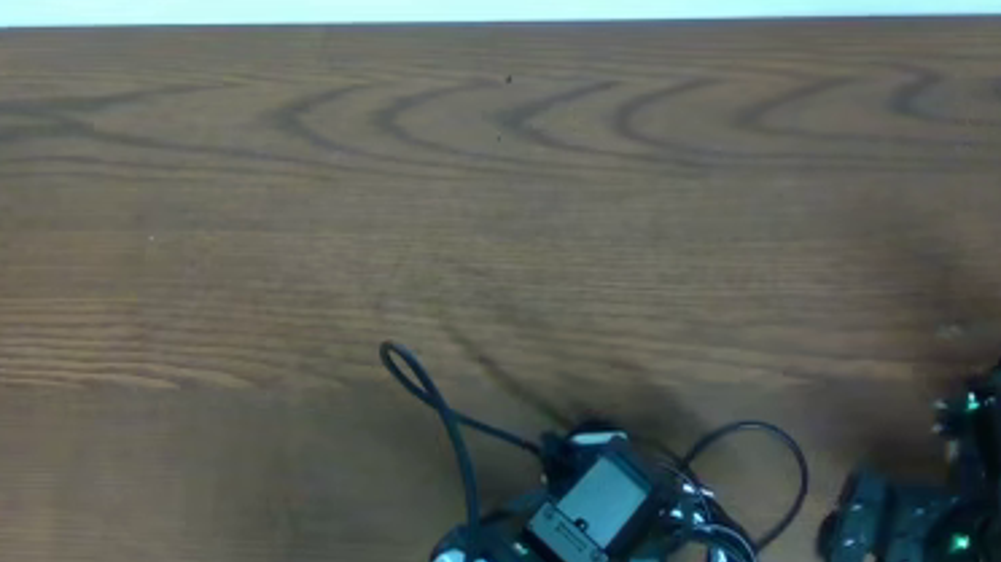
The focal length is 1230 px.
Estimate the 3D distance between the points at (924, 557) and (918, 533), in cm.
1.4
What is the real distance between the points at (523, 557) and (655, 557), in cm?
16.9
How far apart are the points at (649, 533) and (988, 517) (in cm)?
18.5
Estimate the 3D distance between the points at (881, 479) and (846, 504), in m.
0.025
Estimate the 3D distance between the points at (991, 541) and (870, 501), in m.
0.093
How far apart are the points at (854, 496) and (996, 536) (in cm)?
10.0
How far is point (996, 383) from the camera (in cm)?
61.9
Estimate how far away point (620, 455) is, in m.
0.683
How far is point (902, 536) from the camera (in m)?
0.706
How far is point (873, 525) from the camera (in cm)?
72.5
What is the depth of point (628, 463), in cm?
68.1
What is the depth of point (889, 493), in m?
0.726
